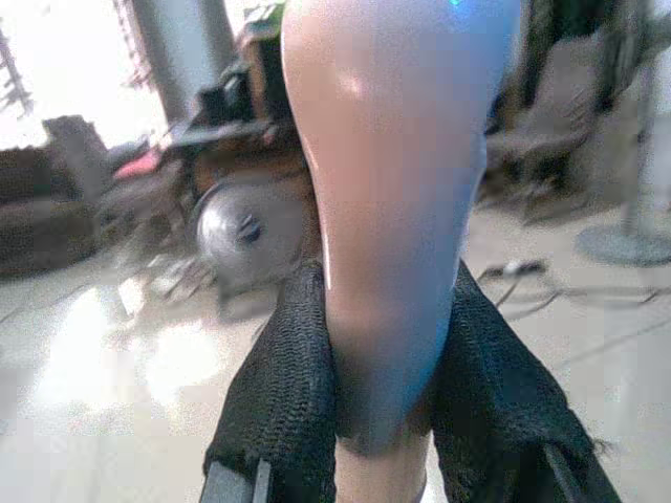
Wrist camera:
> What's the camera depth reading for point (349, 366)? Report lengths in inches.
approx. 2.7 in
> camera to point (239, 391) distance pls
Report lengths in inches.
approx. 2.4 in
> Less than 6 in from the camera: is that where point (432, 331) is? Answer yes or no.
yes
